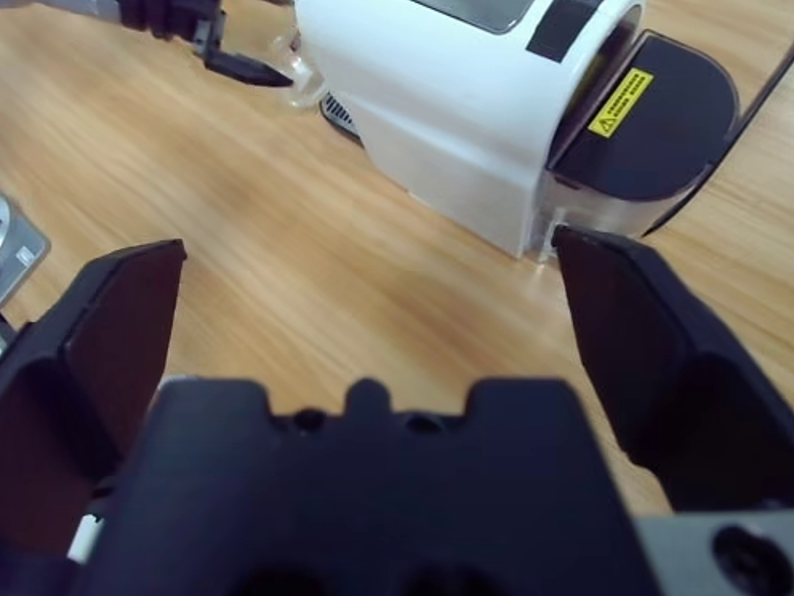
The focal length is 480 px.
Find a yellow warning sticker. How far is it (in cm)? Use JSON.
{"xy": [634, 84], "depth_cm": 27.0}
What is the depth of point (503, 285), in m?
0.42
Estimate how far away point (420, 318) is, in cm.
43.3
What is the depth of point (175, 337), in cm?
48.9
